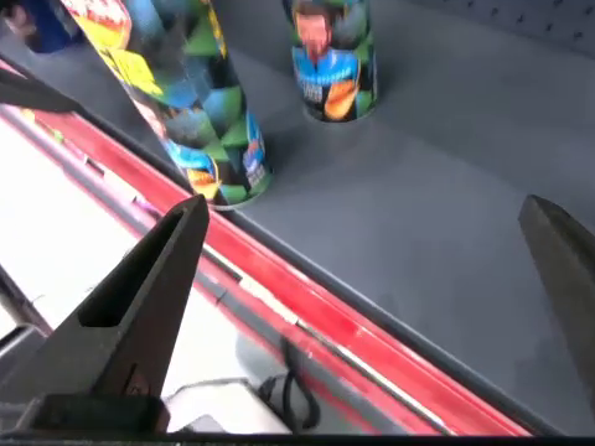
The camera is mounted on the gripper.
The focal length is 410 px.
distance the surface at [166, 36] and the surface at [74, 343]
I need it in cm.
16.4 cm
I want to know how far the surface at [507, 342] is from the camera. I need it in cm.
23.6 cm
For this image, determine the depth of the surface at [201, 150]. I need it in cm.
26.0 cm
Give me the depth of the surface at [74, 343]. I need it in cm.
7.5 cm
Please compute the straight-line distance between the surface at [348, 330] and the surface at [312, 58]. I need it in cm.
19.6 cm
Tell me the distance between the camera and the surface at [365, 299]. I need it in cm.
26.7 cm
